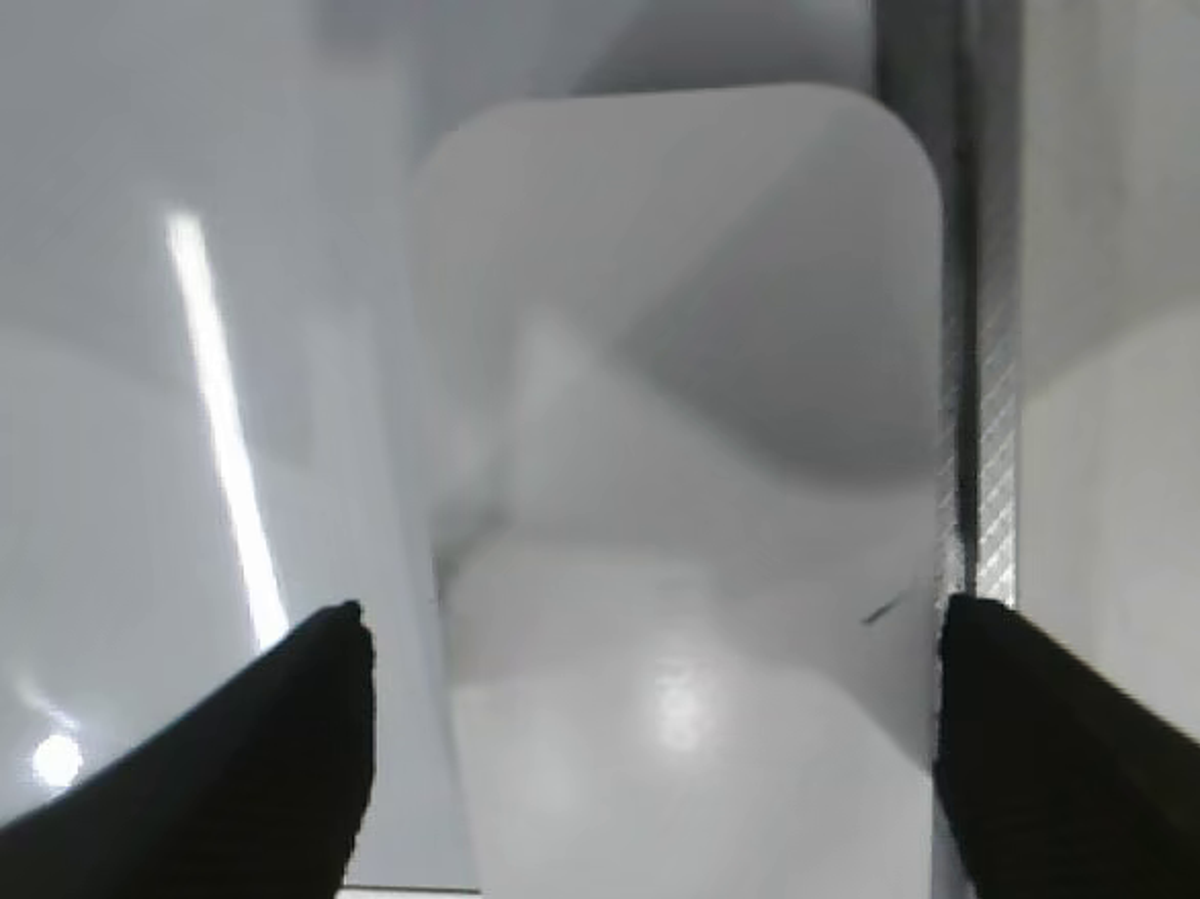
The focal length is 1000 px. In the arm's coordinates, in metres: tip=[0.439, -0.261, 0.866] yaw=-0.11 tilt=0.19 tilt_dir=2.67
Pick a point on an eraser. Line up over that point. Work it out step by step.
Eraser: at (676, 512)
Where the gripper would land: (651, 662)
Error right in the image ~ 0.003 m
Error up in the image ~ 0.019 m
Image right, in the arm's axes = (cos(yaw), sin(yaw)) = (cos(-0.11), sin(-0.11)) = (0.994, -0.110)
Image up, in the arm's axes = (-sin(yaw), cos(yaw)) = (0.110, 0.994)
Move = error right * image right + error up * image up = 0.003 * (0.994, -0.110) + 0.019 * (0.110, 0.994) = (0.005, 0.019) m
Goal = tip + move = (0.439, -0.261) + (0.005, 0.019) = (0.444, -0.242) m
Length of the move = sqrt(0.005**2 + 0.019**2) = 0.01965 m
Lined up before the move (within 0.02 m)? 0.01965 < 0.02, so yes
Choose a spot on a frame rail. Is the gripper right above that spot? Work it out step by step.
Frame rail: at (975, 306)
Where the gripper would land: (651, 662)
Error right in the image ~ 0.039 m
Error up in the image ~ 0.037 m
Image right, in the arm's axes = (cos(yaw), sin(yaw)) = (cos(-0.11), sin(-0.11)) = (0.994, -0.110)
Image up, in the arm's axes = (-sin(yaw), cos(yaw)) = (0.110, 0.994)
Move = error right * image right + error up * image up = 0.039 * (0.994, -0.110) + 0.037 * (0.110, 0.994) = (0.043, 0.032) m
Goal = tip + move = (0.439, -0.261) + (0.043, 0.032) = (0.482, -0.229) m
Length of the move = sqrt(0.043**2 + 0.032**2) = 0.054 m
Lined up (within 0.02 m)? 0.054 >= 0.02, so no
